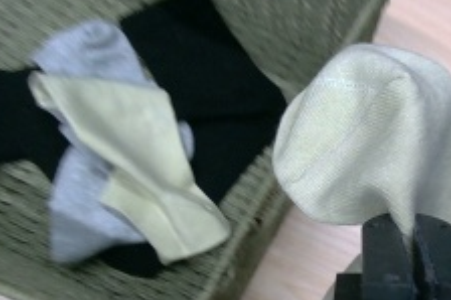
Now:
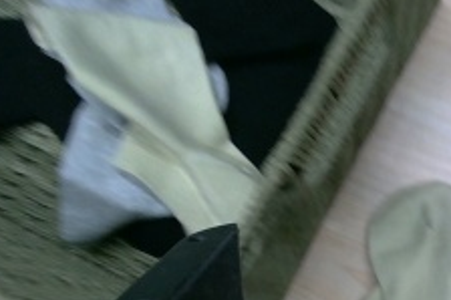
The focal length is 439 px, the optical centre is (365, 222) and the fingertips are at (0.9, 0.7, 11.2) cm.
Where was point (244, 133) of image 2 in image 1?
[206, 178]
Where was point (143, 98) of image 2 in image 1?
[128, 149]
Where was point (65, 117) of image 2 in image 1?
[54, 159]
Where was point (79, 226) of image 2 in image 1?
[67, 249]
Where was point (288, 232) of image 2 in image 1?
[247, 260]
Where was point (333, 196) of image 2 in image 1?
[276, 228]
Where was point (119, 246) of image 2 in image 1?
[97, 265]
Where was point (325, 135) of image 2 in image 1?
[278, 198]
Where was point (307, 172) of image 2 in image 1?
[264, 221]
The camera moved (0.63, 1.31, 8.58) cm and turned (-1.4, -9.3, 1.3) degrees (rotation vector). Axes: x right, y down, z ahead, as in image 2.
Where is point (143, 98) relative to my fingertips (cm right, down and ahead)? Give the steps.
Same point in image 1: (128, 149)
Lens distortion: small
Corrected for the turn = (128, 149) rotated by (1.4, 9.3, -1.3) degrees = (211, 148)
Shift in x = 211 − 143 = 68 px
Pixels from centre = 211 − 365 = -154 px
Depth = (focal length × move right − pixels from centre × move ahead) / shift = (439 × 0.63 − (-154) × 8.58) / 68 = (276.57 − (-1321.32)) / 68 = 1597.89 / 68 = 23.5 cm
Right of the camera = (x − centre x) × depth / focal length = (143 − 365) × 23.5 / 439 = -11.9 cm
Down from the camera = (y − centre y) × depth / focal length = (98 − 222) × 23.5 / 439 = -6.6 cm
Offset = (right, down, depth) − fingertips = (-11.9, -6.6, 23.5) − (0.9, 0.7, 11.2) = (-12.8, -7.3, 12.3) cm
Between the fingers? no
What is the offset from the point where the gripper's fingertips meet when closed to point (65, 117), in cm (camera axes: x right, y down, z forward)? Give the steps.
Same point in image 1: (54, 159)
Lens distortion: small
Corrected for the turn = (54, 159) rotated by (1.4, 9.3, -1.3) degrees = (149, 160)
Shift in x = 149 − 65 = 84 px
Pixels from centre = 149 − 365 = -216 px
Depth = (focal length × move right − pixels from centre × move ahead) / shift = (439 × 0.63 − (-216) × 8.58) / 84 = (276.57 − (-1853.28)) / 84 = 2129.85 / 84 = 25.4 cm
Right of the camera ≈ -17.6 cm
Down from the camera ≈ -6.2 cm
Offset = (right, down, depth) − fingertips = (-17.6, -6.2, 25.4) − (0.9, 0.7, 11.2) = (-18.5, -6.9, 14.2) cm
Between the fingers? no
